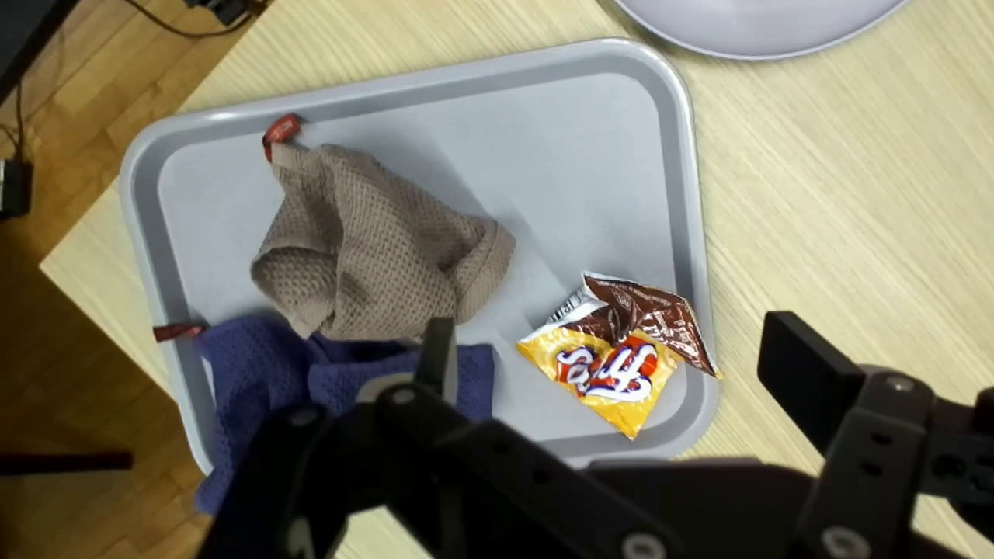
The brown cloth is roughly 15.7cm across.
Checking the brown cloth against the gray tray, the one with less depth is the brown cloth.
From the lens, the snack bag is about 38.9cm away.
